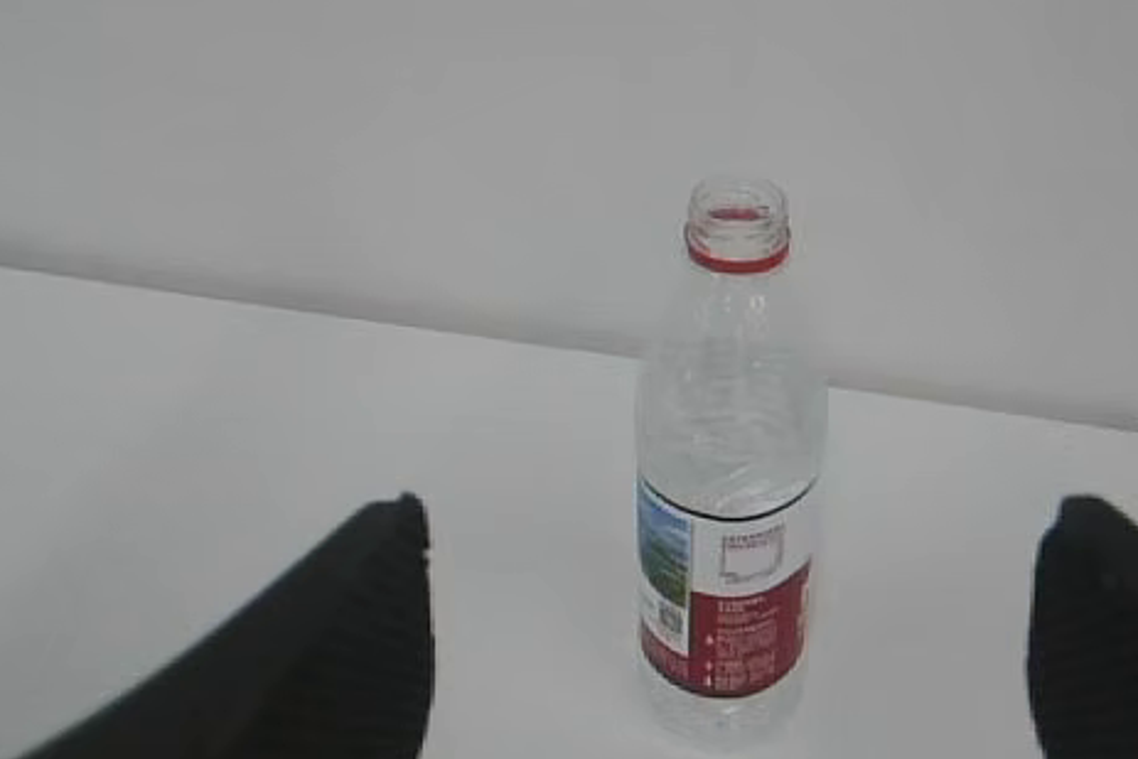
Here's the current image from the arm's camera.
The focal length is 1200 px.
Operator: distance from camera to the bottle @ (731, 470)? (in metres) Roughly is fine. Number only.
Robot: 0.38
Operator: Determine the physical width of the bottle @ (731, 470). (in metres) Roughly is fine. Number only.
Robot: 0.06
